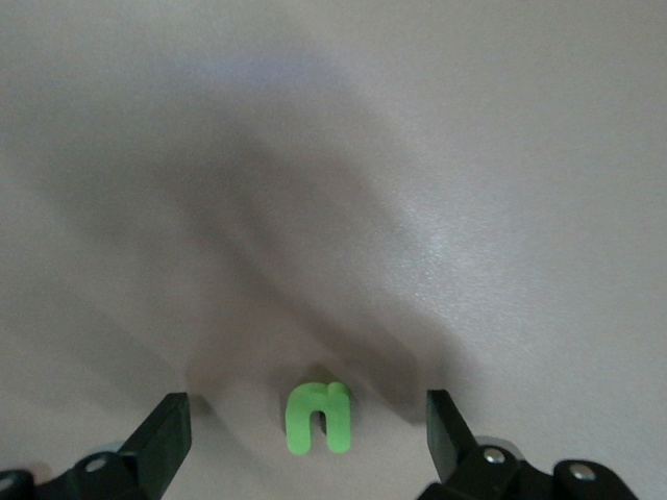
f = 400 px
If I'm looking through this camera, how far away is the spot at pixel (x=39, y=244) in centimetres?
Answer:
Around 13.9 centimeters.
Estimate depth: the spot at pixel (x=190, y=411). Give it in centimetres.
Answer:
Around 14.9 centimeters.
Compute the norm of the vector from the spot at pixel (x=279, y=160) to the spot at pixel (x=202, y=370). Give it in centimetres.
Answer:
Around 8.1 centimeters.
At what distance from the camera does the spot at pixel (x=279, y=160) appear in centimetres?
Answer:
Around 13.8 centimeters.
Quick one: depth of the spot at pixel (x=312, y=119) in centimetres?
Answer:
Around 13.6 centimeters.
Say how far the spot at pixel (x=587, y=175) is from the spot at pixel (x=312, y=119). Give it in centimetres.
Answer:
Around 9.9 centimeters.
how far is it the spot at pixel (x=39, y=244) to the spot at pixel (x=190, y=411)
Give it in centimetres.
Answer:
Around 8.0 centimeters.
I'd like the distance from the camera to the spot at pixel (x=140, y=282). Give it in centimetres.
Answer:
Around 14.2 centimeters.
